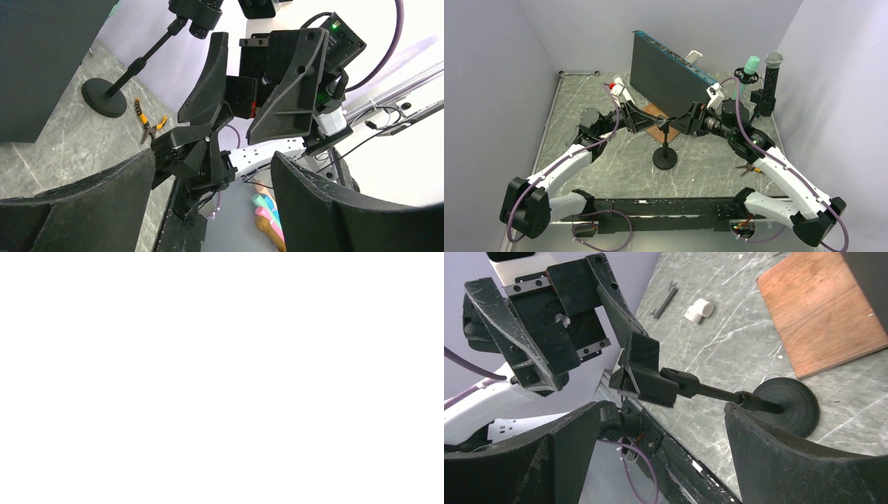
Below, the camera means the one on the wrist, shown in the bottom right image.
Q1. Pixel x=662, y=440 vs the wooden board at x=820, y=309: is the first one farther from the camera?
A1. yep

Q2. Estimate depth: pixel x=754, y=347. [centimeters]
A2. The camera is 43.9 centimeters from pixel x=754, y=347.

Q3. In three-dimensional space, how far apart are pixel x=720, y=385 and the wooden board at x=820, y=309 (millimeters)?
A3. That's roughly 217 millimeters.

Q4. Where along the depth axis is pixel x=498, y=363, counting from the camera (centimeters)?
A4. Around 60.7 centimeters.

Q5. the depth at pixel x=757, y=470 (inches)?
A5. It's 3.6 inches away.

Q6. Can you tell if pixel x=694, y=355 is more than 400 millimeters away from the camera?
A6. yep

